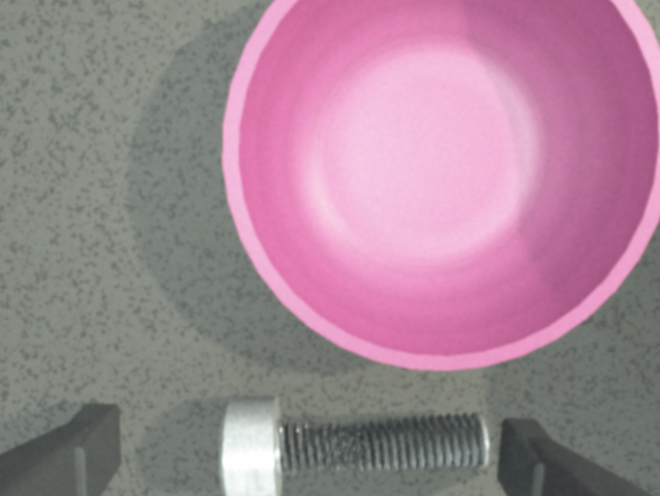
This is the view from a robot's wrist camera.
Judging by eye, the bowl at pixel 448,141 is 12.3 centimetres from the camera.
The camera's distance to the bolt at pixel 388,442 comes out to 12.1 centimetres.
In the real scene, the bowl at pixel 448,141 and the bolt at pixel 388,442 are separated by 6.7 centimetres, point to point.
With the surface at 641,183 set to zero depth, the surface at 127,482 sits at 2.8 centimetres.
